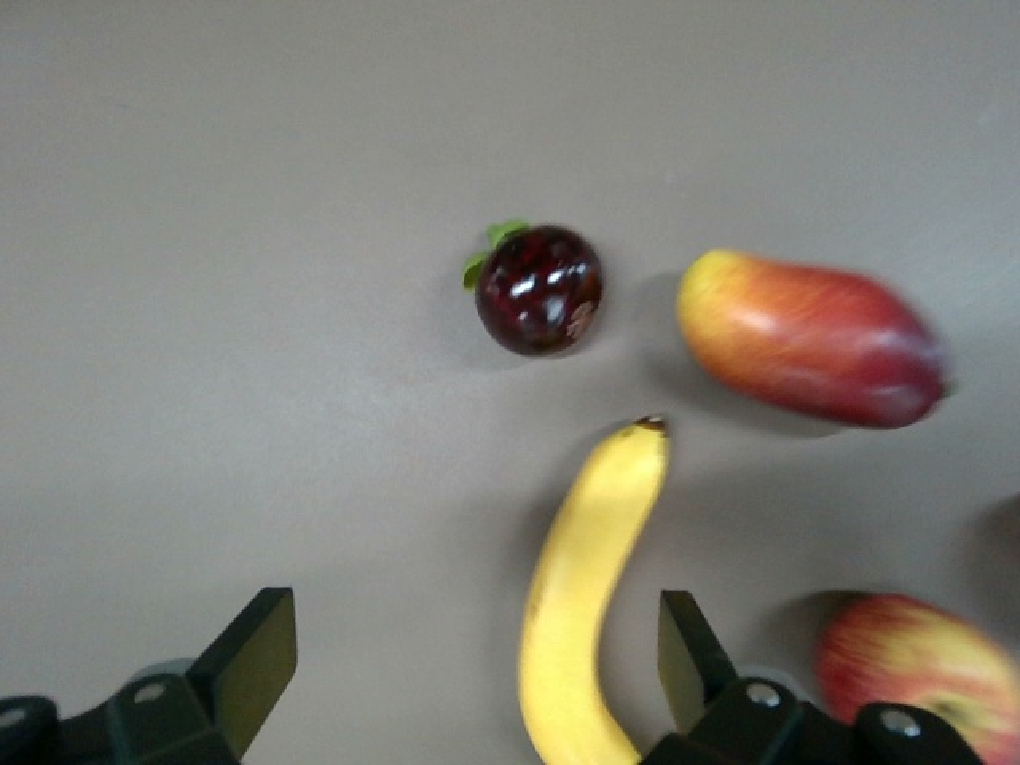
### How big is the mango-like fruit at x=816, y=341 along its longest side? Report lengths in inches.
Roughly 5 inches.

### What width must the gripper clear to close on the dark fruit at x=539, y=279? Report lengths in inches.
Roughly 2 inches.

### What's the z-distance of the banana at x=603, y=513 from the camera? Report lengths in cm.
Roughly 28 centimeters.

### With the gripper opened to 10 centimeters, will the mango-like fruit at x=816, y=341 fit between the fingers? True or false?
True.

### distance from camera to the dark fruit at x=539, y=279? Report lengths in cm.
Roughly 27 centimeters.

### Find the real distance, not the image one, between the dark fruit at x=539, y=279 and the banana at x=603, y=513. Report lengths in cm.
Roughly 11 centimeters.

